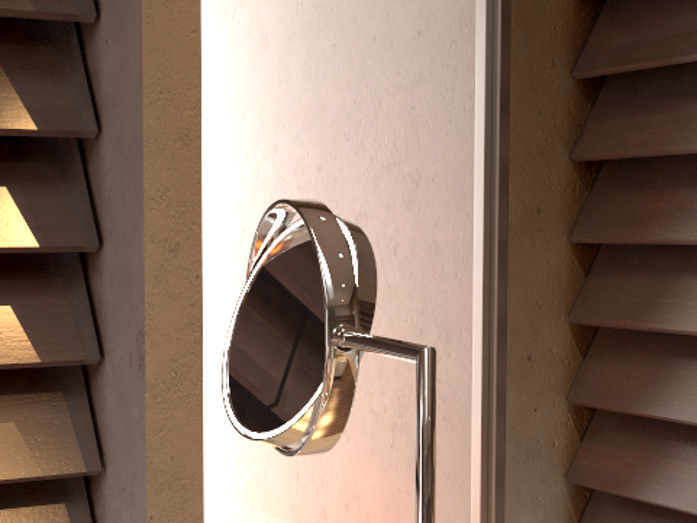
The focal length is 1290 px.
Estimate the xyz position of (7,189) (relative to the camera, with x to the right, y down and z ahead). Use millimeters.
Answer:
(-562, -121, 2088)

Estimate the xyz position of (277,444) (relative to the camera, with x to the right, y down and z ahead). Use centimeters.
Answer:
(-5, 13, 89)

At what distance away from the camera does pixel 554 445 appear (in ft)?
10.1

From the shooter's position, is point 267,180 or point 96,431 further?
point 267,180

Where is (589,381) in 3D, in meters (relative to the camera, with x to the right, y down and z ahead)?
(0.56, 0.28, 3.05)

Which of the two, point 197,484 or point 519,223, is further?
point 519,223

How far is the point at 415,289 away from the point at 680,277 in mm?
567

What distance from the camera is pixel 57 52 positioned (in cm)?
215

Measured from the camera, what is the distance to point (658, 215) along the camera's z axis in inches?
113

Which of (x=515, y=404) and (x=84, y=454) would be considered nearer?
(x=84, y=454)

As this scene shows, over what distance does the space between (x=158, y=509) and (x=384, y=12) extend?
130 centimetres

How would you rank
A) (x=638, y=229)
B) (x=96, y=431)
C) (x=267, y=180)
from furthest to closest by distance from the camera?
(x=638, y=229) > (x=267, y=180) > (x=96, y=431)

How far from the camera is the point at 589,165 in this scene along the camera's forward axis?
10.2ft

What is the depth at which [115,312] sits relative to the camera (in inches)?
82.2

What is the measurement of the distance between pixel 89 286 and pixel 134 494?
0.38 m

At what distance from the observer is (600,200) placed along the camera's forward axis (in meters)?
3.05

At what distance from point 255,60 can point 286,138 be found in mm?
174

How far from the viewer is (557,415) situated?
121 inches

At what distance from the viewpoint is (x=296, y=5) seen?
2716 mm

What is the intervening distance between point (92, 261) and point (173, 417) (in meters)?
0.34

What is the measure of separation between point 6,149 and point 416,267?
3.52 feet

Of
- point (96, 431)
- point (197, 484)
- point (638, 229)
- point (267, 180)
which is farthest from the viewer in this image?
point (638, 229)

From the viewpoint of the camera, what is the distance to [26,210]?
82.1 inches
